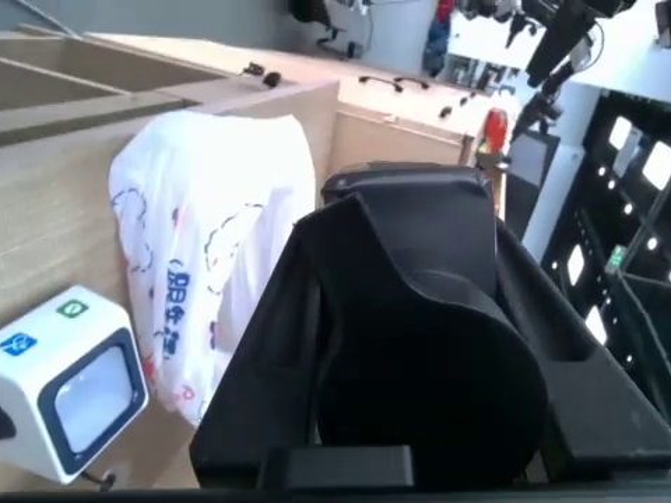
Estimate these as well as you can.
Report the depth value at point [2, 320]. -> 33.3 cm
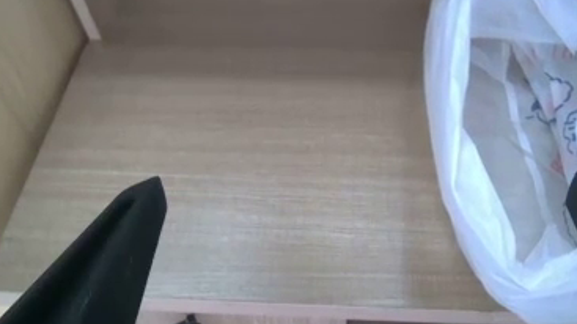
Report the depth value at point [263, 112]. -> 56.6 cm
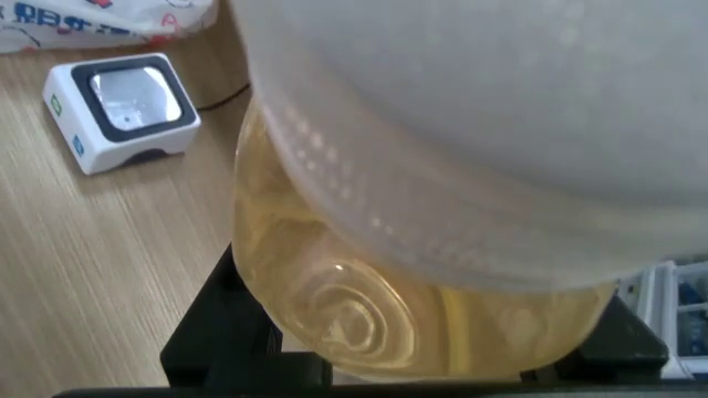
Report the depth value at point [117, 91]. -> 35.4 cm
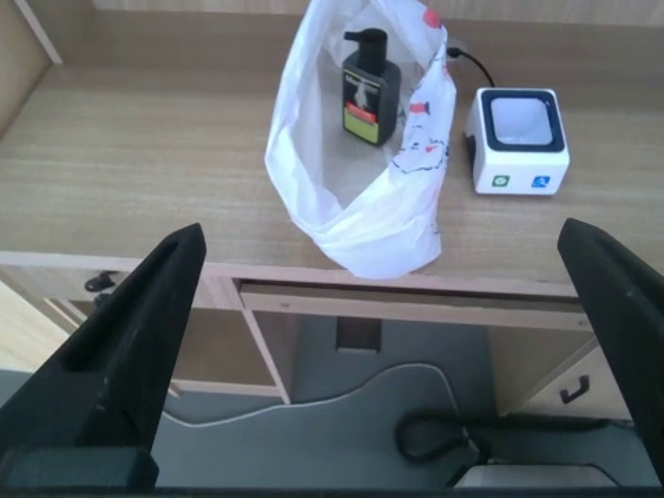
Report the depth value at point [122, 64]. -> 67.8 cm
